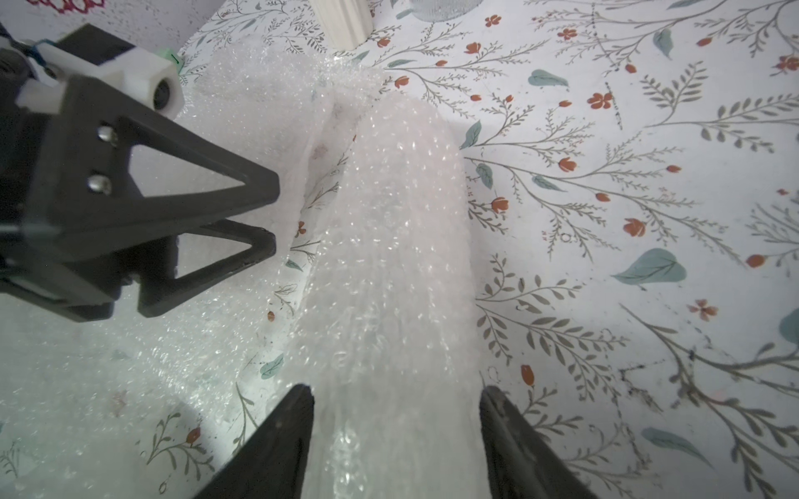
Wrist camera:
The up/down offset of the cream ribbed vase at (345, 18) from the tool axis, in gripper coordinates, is 6.2 in up.
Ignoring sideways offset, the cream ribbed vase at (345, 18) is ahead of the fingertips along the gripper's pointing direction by 12.2 in.
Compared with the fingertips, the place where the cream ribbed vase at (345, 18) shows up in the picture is higher.
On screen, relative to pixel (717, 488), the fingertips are higher.
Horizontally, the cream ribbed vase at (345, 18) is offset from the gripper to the left.
